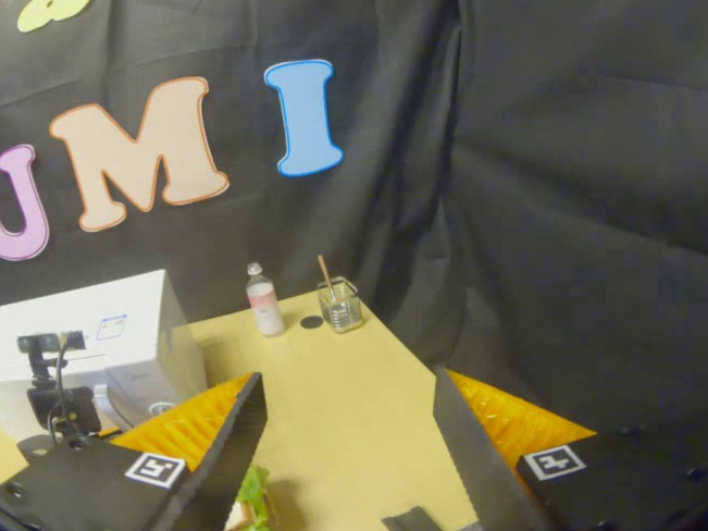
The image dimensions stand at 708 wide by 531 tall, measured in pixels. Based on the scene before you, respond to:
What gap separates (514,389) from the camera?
3.356 ft

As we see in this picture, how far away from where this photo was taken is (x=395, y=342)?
0.727 metres

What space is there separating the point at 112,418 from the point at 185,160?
59.5cm

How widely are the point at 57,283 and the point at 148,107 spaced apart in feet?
1.788

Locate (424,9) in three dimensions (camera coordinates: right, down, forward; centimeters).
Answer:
(20.0, -76.9, 67.2)

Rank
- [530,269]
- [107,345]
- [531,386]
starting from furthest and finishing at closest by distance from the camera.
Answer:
1. [531,386]
2. [530,269]
3. [107,345]

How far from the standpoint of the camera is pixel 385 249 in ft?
3.220

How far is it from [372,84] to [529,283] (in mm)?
706

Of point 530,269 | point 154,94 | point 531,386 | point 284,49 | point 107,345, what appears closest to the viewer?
point 107,345

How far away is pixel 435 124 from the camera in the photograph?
2.777 feet

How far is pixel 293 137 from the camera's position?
737 millimetres

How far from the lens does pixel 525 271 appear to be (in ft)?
2.733

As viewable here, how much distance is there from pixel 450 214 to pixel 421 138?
0.908 feet

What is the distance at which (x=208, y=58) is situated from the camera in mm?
571

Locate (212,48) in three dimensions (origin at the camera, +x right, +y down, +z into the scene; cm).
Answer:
(-30.8, -52.5, 56.5)

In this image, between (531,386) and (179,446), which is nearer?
(179,446)

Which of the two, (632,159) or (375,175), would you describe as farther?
(375,175)

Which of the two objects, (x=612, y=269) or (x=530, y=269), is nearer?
(x=612, y=269)

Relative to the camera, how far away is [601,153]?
549mm

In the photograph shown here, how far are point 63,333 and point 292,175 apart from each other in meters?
0.624

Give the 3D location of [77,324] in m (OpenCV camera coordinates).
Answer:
(-0.439, 0.123, 0.419)

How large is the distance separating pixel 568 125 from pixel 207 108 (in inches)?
31.19

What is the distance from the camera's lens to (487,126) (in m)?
0.777
